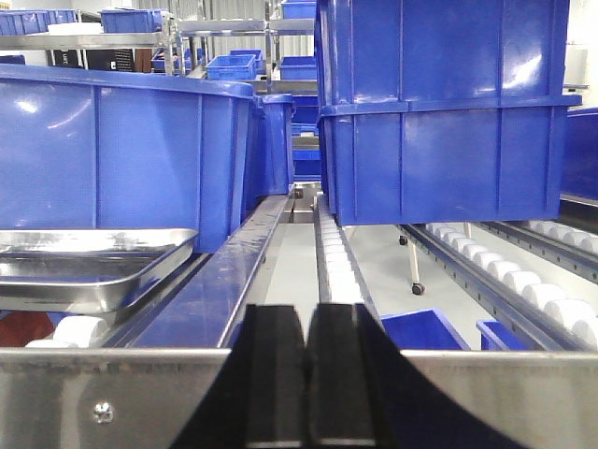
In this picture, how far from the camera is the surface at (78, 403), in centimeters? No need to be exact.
It's about 18cm away.

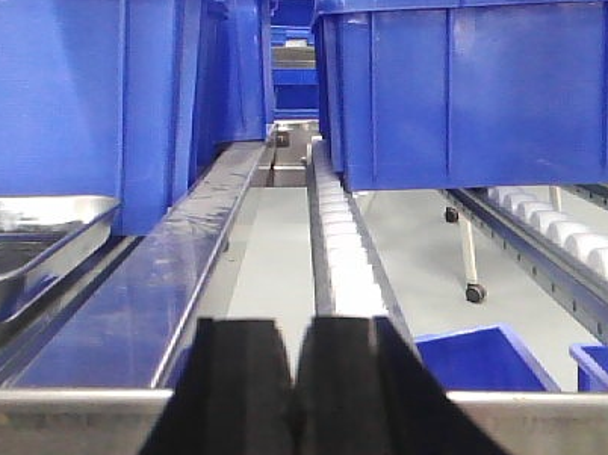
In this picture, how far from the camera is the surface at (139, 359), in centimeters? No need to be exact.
It's about 25cm away.

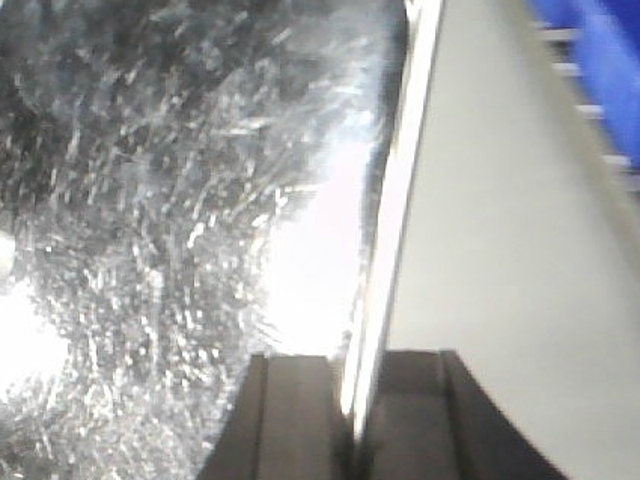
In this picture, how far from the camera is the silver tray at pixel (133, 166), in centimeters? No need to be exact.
It's about 17cm away.

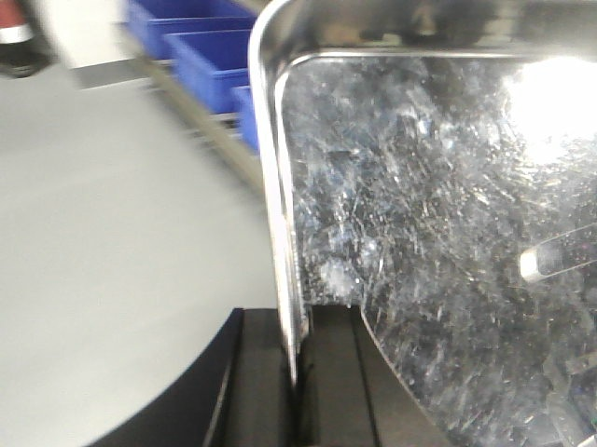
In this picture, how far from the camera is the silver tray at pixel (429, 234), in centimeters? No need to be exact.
It's about 17cm away.

